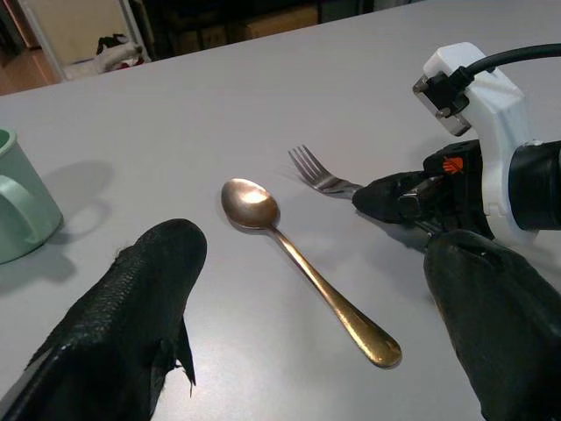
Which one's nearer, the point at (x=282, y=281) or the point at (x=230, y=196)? The nearer one is the point at (x=282, y=281).
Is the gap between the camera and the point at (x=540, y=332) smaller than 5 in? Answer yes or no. yes
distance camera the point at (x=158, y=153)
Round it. Roughly 15 in from the viewpoint.
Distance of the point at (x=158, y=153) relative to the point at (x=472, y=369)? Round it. approx 14 in
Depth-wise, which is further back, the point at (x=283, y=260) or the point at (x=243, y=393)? Looks like the point at (x=283, y=260).
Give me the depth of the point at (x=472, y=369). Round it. The point at (x=472, y=369) sits about 3 in away.
